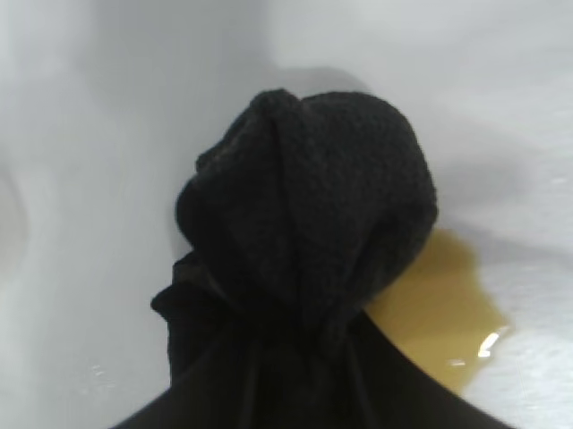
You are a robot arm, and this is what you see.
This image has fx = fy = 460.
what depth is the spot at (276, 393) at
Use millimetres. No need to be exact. The estimated depth of the spot at (276, 393) from the camera is 90 millimeters.
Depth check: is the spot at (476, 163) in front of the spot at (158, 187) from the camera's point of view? yes
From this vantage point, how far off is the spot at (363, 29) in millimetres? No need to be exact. Along the camera's viewing axis, the spot at (363, 29) is 117 millimeters out.
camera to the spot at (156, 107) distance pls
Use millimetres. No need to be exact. From the lens, the spot at (156, 107) is about 133 millimeters away.
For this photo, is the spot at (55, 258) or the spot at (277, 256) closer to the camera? Checking the spot at (55, 258) against the spot at (277, 256), the one with less depth is the spot at (277, 256).
